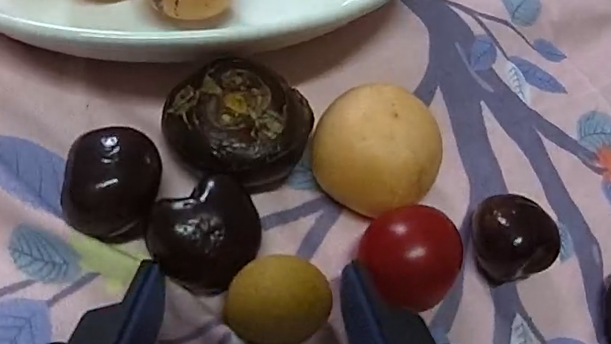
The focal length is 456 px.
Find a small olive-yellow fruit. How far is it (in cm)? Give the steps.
Location: (276, 303)
Edge pixels: (241, 339), (315, 265)
Size in pixels = √((315 - 241)² + (339 - 265)²) = 105 px
Real size ≈ 2.7 cm
Depth = focal length × real size / size in pixels = 456 × 2.7 / 105 = 11.7 cm
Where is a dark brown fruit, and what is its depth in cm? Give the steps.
Location: (236, 122)
Edge pixels: (171, 91), (305, 149)
Size in pixels = √((305 - 171)² + (149 - 91)²) = 146 px
Real size ≈ 4.6 cm
Depth = focal length × real size / size in pixels = 456 × 4.6 / 146 = 14.4 cm
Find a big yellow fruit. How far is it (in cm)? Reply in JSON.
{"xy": [376, 149], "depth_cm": 12.9}
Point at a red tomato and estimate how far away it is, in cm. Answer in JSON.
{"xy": [408, 256], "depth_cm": 11.7}
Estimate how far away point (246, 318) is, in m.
0.108
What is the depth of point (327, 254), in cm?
13.8
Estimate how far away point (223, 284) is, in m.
0.119
